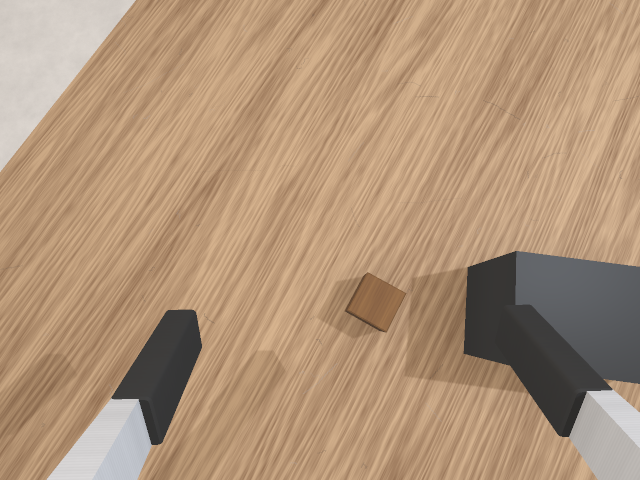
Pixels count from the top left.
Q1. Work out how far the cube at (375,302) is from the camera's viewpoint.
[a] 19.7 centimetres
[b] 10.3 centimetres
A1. [a] 19.7 centimetres

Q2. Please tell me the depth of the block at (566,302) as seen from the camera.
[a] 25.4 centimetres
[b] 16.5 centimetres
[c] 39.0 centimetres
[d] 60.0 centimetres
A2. [b] 16.5 centimetres

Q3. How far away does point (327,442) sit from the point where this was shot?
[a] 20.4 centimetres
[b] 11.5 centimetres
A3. [a] 20.4 centimetres

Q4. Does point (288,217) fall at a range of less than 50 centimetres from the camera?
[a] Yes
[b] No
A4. [a] Yes

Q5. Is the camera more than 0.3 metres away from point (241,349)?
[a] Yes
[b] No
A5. [b] No

